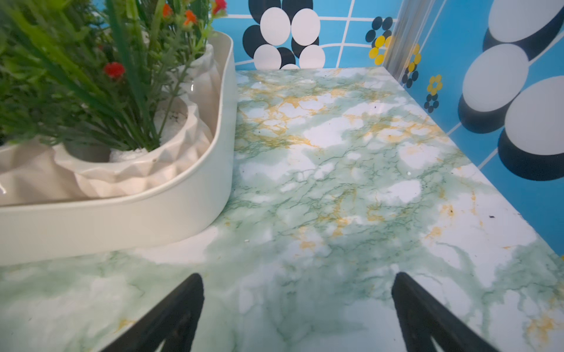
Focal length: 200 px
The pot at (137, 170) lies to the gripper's left.
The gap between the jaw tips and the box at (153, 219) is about 97 mm.
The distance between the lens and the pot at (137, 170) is 113 mm.
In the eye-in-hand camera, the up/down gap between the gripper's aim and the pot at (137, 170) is 39 mm up.
